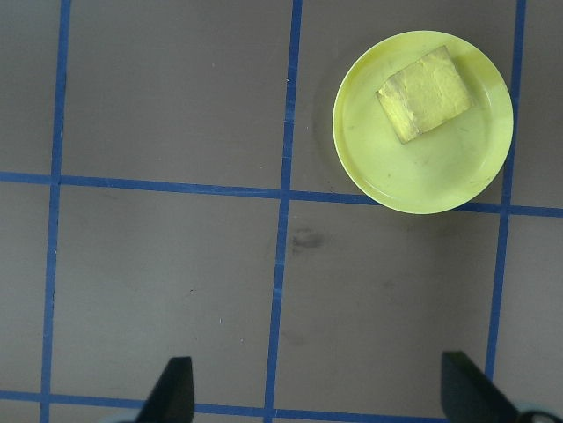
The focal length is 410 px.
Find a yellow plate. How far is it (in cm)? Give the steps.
Location: (433, 174)
Edge pixels: (358, 186), (486, 58)
Apparent size = √((486 − 358)² + (186 − 58)²) = 181 px
Actual size ≈ 18.2 cm
Distance from the camera = focal length × actual size ÷ apparent size = 410 × 18.2 ÷ 181 = 41.2 cm
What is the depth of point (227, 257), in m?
0.435
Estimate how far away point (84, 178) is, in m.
0.429
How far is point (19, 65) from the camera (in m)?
0.422
